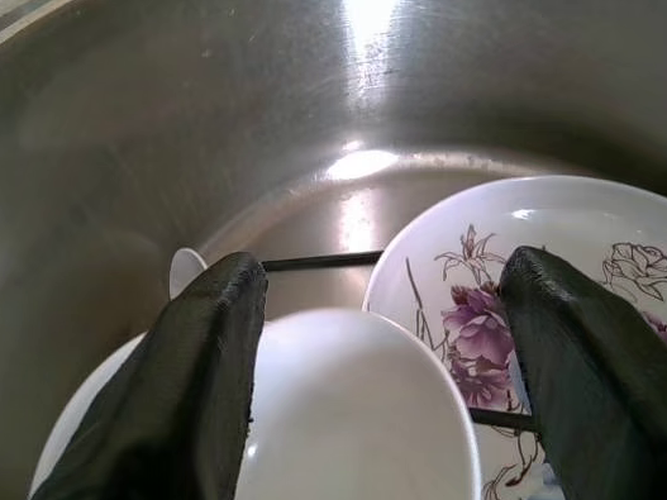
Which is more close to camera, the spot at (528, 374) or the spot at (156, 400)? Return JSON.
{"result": "spot at (156, 400)"}

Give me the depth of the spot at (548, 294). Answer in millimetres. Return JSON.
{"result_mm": 82}

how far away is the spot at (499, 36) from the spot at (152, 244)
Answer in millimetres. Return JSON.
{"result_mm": 188}

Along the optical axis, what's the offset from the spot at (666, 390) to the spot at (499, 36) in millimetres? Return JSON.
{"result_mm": 176}

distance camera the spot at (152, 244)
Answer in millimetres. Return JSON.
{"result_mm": 231}

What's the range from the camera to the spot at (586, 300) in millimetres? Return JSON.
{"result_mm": 77}

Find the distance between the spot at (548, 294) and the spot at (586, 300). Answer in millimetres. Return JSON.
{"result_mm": 6}

